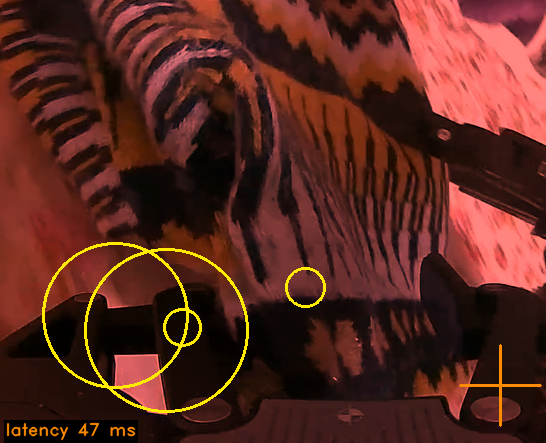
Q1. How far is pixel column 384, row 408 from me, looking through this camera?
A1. Somewhere near 6.5 cm.

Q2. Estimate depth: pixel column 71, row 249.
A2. Roughly 13.7 cm.

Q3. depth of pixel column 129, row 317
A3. That's 9.7 cm.

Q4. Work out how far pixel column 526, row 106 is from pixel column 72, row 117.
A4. The distance is about 69.6 cm.

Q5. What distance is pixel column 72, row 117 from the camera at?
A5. Somewhere near 13.4 cm.

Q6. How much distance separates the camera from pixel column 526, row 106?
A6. The camera is 65.4 cm from pixel column 526, row 106.

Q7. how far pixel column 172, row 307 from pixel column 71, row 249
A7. roughly 5.7 cm

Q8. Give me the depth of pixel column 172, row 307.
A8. Approximately 9.6 cm.

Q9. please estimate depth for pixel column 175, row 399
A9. Approximately 6.9 cm.

